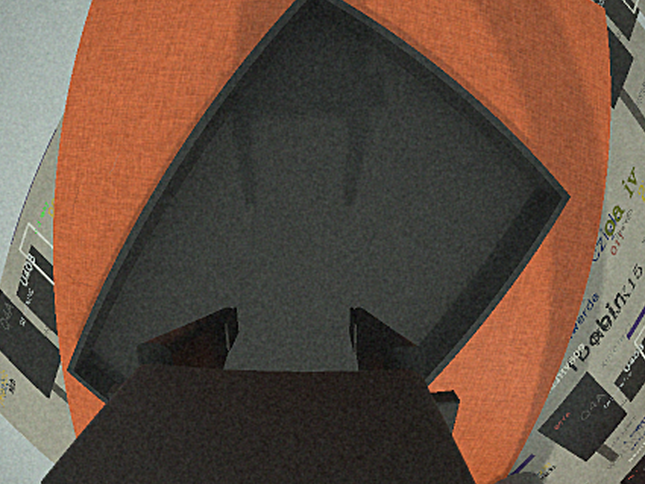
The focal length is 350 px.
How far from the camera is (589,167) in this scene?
207 millimetres

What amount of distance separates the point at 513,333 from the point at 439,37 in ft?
0.690

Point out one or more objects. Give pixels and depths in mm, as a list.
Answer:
- tray (327, 208): 208 mm

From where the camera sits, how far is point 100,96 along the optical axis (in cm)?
19.8

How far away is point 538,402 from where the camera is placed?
0.235m

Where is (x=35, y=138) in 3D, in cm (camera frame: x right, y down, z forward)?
(-99.2, -36.9, 90.2)

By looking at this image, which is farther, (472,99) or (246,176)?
(246,176)

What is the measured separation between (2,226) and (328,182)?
1.427 metres

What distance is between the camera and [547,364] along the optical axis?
0.754ft

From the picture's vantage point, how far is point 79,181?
0.207 meters

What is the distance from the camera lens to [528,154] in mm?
182

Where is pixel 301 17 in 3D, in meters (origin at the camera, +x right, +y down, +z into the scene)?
(-0.011, -0.135, 0.182)

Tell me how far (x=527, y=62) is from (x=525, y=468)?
1.137 feet

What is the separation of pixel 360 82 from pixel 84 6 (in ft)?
4.214

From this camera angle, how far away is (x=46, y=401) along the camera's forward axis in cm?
23.7

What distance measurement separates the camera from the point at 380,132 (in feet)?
0.661
